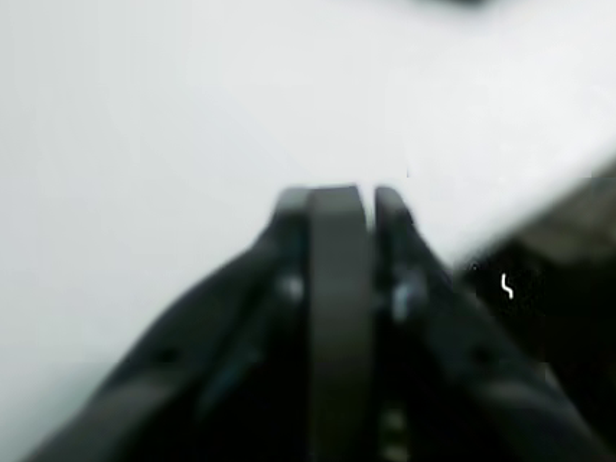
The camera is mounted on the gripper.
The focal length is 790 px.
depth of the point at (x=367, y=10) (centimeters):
19.1
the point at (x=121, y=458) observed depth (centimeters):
7.1
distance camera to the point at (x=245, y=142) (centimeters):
18.7
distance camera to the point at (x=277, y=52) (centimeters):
19.0
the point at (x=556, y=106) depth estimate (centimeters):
18.8
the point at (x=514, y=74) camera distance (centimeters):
18.8
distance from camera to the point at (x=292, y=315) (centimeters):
9.7
